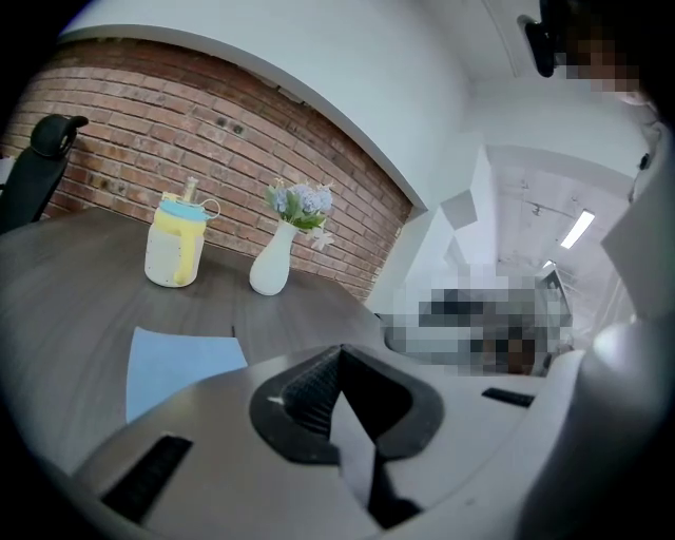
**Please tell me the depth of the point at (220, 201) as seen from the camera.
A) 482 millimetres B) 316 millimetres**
A

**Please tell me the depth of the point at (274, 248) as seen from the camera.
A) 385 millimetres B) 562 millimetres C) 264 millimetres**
A

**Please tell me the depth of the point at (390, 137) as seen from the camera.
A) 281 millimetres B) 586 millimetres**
B

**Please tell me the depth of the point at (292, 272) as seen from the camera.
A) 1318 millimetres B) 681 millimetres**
B

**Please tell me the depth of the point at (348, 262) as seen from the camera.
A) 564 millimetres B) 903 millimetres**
B

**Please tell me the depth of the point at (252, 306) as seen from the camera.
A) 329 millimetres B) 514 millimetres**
A

